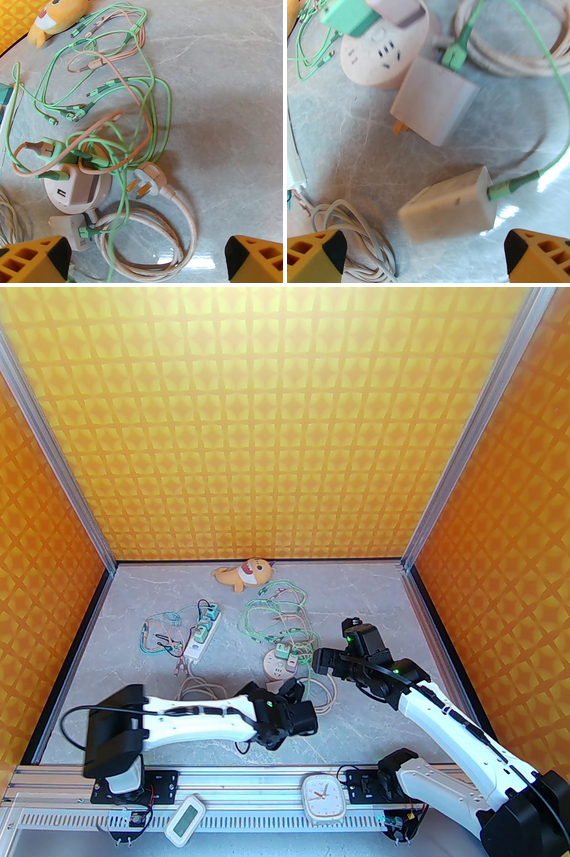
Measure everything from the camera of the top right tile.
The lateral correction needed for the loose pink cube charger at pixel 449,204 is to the right.
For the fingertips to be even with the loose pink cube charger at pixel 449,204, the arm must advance 0.005 m.
